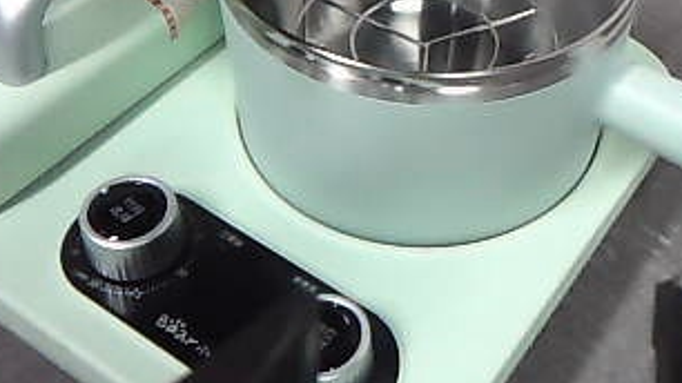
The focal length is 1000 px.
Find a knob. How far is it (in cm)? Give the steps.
Pixel: (132, 217)
Opposite edges: (117, 179), (147, 279)
Apparent size = √((147 - 117)² + (279 - 179)²) = 104 px
Actual size ≈ 3.7 cm
Distance from the camera = focal length × actual size / apparent size = 1000 × 3.7 / 104 = 35.6 cm
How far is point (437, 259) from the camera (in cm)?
37.2
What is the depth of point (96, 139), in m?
0.396
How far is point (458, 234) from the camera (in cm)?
37.3
